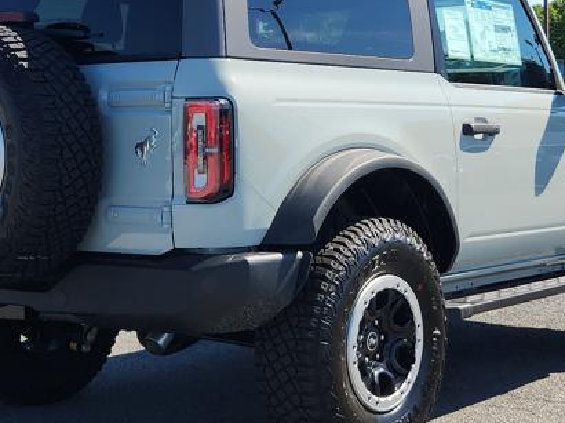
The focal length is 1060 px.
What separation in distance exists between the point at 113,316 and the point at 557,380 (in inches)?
108

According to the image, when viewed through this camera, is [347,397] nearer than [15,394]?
Yes

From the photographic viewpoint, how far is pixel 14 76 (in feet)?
11.7

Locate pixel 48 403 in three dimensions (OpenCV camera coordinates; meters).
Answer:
(-1.11, 0.91, 5.08)

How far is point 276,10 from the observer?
13.3 feet

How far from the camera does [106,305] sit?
12.3ft

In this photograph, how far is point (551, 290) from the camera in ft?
17.5

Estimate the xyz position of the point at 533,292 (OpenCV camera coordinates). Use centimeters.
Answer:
(124, 40, 522)

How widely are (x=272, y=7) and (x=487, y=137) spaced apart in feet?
4.66

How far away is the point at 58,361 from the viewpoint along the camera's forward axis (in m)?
5.05

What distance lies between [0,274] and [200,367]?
7.61 ft

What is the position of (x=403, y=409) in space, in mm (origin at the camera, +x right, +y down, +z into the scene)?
(472, 776, 4167)

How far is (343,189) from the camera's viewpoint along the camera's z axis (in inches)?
154

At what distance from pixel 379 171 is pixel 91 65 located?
4.04 ft

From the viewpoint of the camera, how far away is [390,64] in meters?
4.53

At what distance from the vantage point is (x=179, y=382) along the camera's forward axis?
5519mm

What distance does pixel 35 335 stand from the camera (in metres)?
5.03

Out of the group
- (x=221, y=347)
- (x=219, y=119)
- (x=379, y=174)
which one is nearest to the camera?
(x=219, y=119)

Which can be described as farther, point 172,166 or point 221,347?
point 221,347

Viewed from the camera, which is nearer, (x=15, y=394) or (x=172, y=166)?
(x=172, y=166)

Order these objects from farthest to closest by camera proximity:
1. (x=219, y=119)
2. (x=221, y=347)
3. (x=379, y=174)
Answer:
(x=221, y=347) > (x=379, y=174) > (x=219, y=119)

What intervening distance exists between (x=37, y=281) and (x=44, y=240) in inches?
10.8

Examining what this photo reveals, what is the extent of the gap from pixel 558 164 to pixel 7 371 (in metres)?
2.94
